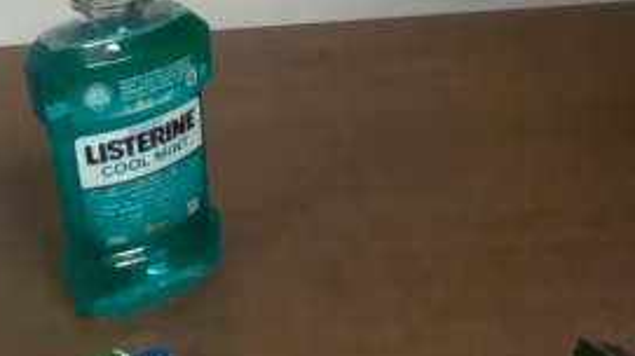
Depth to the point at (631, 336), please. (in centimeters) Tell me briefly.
The point at (631, 336) sits 35.5 cm from the camera.
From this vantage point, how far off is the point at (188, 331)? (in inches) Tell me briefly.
The point at (188, 331) has a depth from the camera of 13.3 in.
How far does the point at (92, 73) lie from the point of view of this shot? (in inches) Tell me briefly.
From the lens, the point at (92, 73) is about 10.8 in away.
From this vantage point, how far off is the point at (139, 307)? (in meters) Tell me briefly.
The camera is separated from the point at (139, 307) by 0.346 m.
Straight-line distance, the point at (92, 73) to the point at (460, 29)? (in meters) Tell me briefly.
The Euclidean distance from the point at (92, 73) to the point at (460, 29) measures 0.405 m.
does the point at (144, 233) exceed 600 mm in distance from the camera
No
